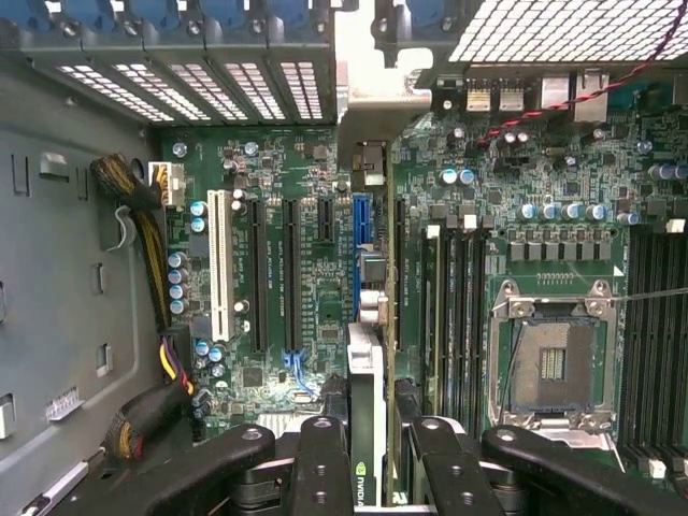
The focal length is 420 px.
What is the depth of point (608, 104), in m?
0.24
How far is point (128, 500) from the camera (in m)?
0.07
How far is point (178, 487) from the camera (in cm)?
7.9
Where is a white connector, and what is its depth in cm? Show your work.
Position in the image: (218, 198)
Opposite edges: (219, 190), (222, 339)
Size in pixels = sqrt((222 - 219)**2 + (339 - 190)**2) = 149 px
Actual size ~ 8.4 cm
Depth = focal length * actual size / size in pixels = 420 * 8.4 / 149 = 23.7 cm
